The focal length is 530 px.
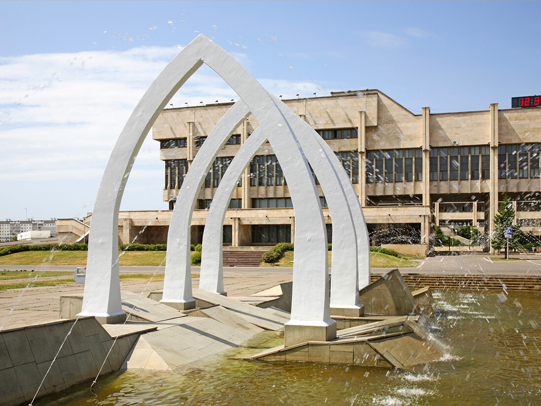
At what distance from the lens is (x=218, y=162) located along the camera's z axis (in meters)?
53.7

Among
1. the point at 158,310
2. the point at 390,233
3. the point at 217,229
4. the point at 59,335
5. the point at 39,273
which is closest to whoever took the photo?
the point at 59,335

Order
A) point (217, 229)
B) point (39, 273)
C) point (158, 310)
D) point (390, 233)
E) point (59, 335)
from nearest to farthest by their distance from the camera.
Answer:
point (59, 335), point (158, 310), point (217, 229), point (39, 273), point (390, 233)

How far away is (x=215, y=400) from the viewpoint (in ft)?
26.0

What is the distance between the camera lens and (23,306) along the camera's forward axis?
48.5ft

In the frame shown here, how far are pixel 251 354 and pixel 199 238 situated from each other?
42532 millimetres

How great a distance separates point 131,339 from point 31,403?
107 inches

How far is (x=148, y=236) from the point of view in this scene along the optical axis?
51164 millimetres

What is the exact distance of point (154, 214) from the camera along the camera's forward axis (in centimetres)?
4929

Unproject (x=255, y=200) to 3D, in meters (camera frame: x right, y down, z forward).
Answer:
(-1.49, -0.28, 54.15)

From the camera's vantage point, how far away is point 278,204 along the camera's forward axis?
174 ft

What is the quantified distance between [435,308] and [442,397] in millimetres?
10623

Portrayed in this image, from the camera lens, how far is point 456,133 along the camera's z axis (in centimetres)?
4792

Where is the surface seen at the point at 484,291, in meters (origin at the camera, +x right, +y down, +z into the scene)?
(9.32, 3.84, 23.12)

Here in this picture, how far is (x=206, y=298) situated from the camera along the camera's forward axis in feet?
48.2

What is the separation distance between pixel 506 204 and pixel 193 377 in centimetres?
4259

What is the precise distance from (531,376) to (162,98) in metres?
8.89

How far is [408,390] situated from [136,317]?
630 centimetres

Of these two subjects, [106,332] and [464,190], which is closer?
[106,332]

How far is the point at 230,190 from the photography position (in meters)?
16.1

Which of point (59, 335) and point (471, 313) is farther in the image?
point (471, 313)

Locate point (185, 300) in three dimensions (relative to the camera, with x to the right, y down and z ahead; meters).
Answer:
(-2.17, 2.50, 13.56)
